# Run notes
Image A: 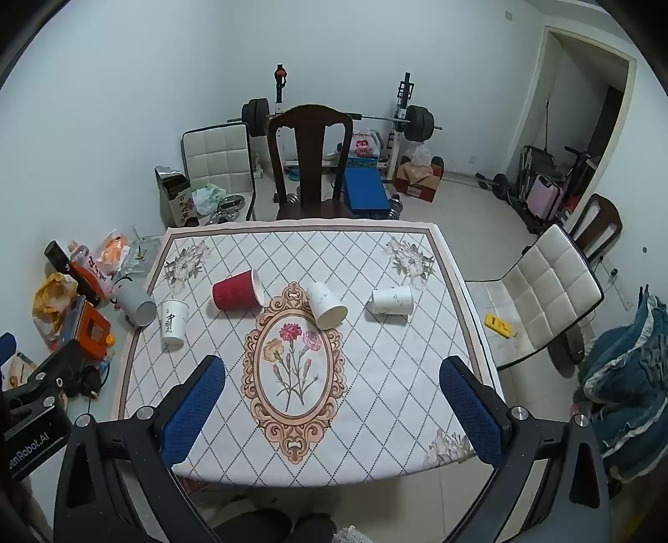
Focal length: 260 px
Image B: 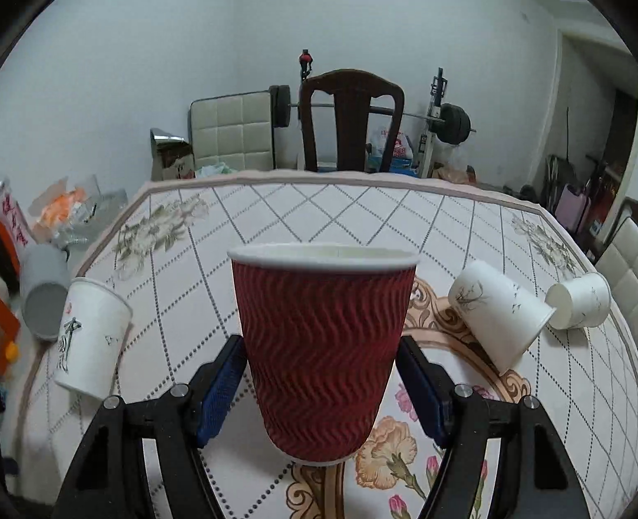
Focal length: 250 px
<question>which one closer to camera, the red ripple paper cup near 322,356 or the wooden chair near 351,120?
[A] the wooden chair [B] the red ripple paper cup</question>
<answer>[B] the red ripple paper cup</answer>
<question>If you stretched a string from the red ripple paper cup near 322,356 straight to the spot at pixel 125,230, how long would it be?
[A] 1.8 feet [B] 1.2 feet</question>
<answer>[B] 1.2 feet</answer>
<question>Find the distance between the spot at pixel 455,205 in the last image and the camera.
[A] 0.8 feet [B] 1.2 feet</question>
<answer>[B] 1.2 feet</answer>
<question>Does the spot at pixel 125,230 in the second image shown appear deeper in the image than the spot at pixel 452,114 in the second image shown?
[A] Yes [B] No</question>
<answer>[B] No</answer>
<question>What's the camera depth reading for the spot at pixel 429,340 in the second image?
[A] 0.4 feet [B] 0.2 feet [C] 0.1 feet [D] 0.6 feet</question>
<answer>[D] 0.6 feet</answer>
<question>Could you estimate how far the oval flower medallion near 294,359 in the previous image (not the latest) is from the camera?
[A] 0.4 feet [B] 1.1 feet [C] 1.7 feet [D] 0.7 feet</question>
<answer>[C] 1.7 feet</answer>
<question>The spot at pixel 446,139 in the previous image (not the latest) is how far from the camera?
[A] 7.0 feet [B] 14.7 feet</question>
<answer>[A] 7.0 feet</answer>
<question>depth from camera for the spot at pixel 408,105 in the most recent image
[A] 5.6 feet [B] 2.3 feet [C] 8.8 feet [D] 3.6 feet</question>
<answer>[A] 5.6 feet</answer>
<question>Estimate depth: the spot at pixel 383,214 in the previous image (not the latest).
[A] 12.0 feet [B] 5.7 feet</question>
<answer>[B] 5.7 feet</answer>
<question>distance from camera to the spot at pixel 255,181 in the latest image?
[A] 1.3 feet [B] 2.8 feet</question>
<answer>[A] 1.3 feet</answer>
